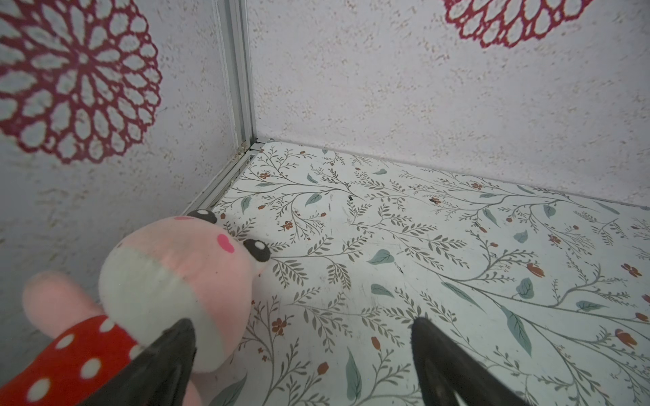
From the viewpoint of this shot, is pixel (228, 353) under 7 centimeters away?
No

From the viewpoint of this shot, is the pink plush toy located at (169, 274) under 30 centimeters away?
Yes

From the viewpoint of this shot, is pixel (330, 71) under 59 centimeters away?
Yes

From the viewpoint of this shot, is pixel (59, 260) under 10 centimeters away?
No

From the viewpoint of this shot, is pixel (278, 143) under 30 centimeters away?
No

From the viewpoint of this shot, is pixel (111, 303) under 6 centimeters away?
No

